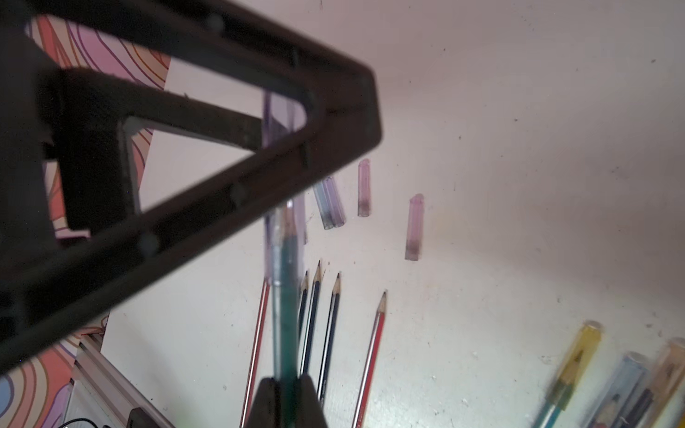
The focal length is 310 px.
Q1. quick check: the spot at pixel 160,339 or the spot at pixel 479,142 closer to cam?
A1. The spot at pixel 479,142.

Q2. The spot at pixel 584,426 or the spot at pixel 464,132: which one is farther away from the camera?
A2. The spot at pixel 464,132.

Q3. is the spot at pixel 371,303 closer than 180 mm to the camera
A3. No.

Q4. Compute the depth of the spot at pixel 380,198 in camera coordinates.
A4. 291 mm.

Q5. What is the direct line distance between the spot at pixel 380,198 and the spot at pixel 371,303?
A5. 87 mm.

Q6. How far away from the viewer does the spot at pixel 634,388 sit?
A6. 203 mm.

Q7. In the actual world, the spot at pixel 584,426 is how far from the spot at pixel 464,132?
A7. 194 mm.

